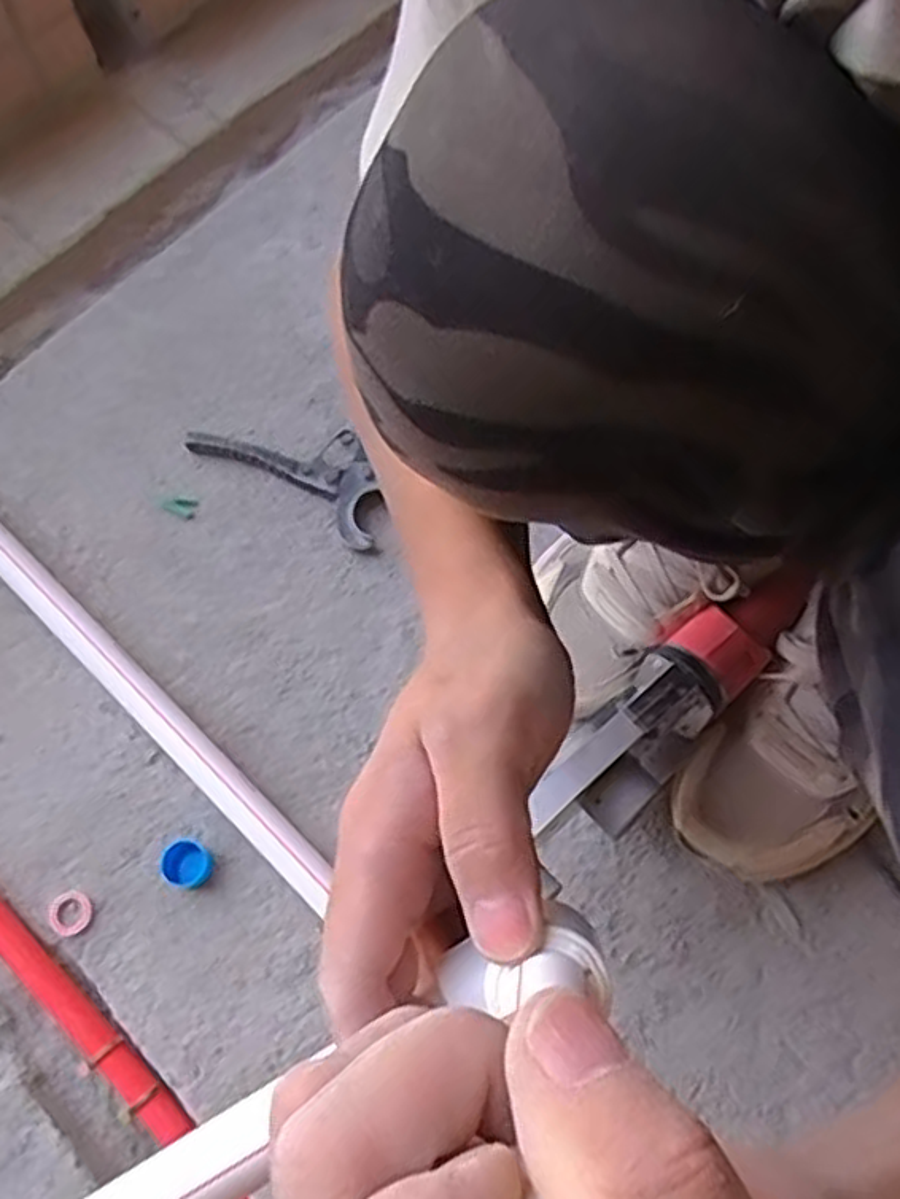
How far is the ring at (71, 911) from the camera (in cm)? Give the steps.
Edges: (71, 890), (71, 938)
Actual size ≈ 3.0 cm
Apparent size = 938 - 890 = 48 px
Focal length ≈ 920 px
Distance from the camera = focal length × actual size / apparent size = 920 × 3.0 / 48 = 57.5 cm
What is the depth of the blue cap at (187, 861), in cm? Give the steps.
Edges: (159, 864), (215, 864)
Actual size ≈ 3.5 cm
Apparent size = 215 - 159 = 56 px
Distance from the camera = focal length × actual size / apparent size = 920 × 3.5 / 56 = 57.5 cm
